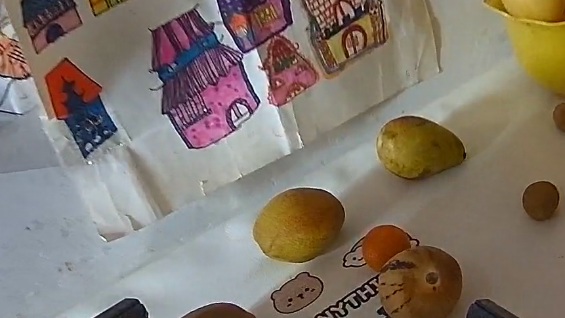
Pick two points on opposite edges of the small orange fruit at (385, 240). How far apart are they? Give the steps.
Actual size ≈ 3.3 cm
Edge pixels: (363, 258), (402, 229)
Size in pixels = √((402 - 363)² + (258 - 229)²) = 49 px
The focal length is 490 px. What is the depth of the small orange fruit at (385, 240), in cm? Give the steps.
Distance from the camera = focal length × actual size / size in pixels = 490 × 3.3 / 49 = 33.0 cm
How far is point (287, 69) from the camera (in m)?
0.416
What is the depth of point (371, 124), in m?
0.486
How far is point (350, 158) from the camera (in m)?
0.472
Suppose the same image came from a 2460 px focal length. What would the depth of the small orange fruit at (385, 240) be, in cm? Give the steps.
Distance from the camera = focal length × actual size / size in pixels = 2460 × 3.3 / 49 = 165.7 cm
